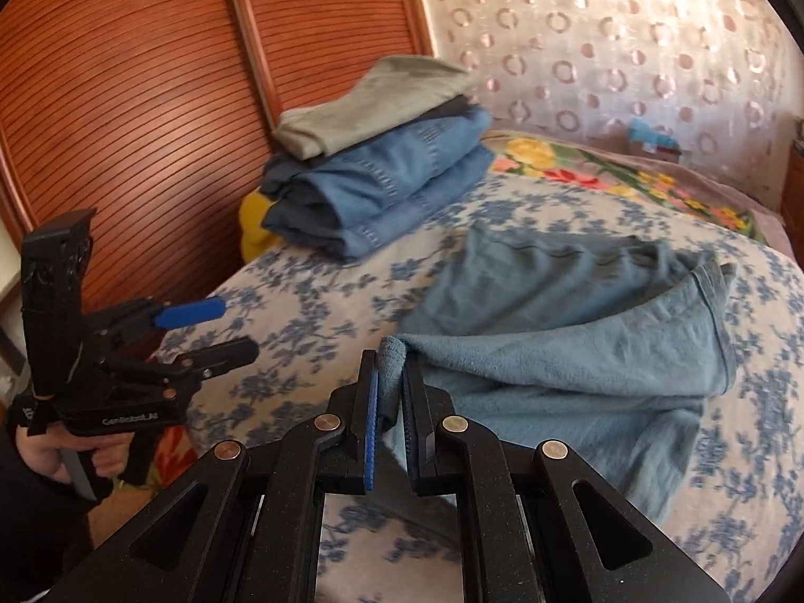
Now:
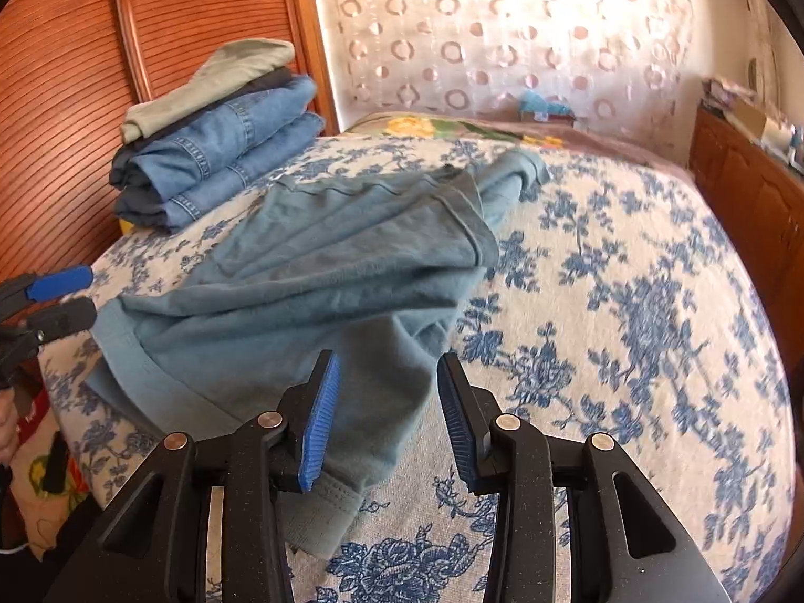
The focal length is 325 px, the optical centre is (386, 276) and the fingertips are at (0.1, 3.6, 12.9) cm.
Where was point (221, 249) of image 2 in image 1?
[432, 301]
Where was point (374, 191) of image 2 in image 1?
[583, 260]
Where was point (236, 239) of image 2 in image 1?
[446, 292]
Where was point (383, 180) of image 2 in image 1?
[581, 244]
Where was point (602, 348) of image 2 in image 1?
[744, 430]
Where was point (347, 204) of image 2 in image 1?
[563, 272]
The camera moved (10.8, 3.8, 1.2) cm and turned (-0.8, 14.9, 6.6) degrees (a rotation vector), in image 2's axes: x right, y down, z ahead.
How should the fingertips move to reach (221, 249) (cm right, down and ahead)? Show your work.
In image 1: (432, 301)
Lens distortion: too large to triangulate
Estimated depth ≈ 24.3 cm
Right of the camera ≈ -13.6 cm
Down from the camera ≈ -2.2 cm
From the fingertips = (right, down, depth) - fingertips = (-13.6, -2.2, 24.3) - (0.1, 3.6, 12.9) = (-13.7, -5.8, 11.4) cm
Between the fingers? no
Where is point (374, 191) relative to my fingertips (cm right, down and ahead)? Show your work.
In image 1: (583, 260)
Lens distortion: too large to triangulate
Estimated depth ≈ 26.3 cm
Right of the camera = (x - centre x) × depth / focal length = (374 - 386) × 26.3 / 325 = -1.0 cm
Down from the camera = (y - centre y) × depth / focal length = (191 - 276) × 26.3 / 325 = -6.9 cm
From the fingertips = (right, down, depth) - fingertips = (-1.0, -6.9, 26.3) - (0.1, 3.6, 12.9) = (-1.1, -10.5, 13.4) cm
Between the fingers? no
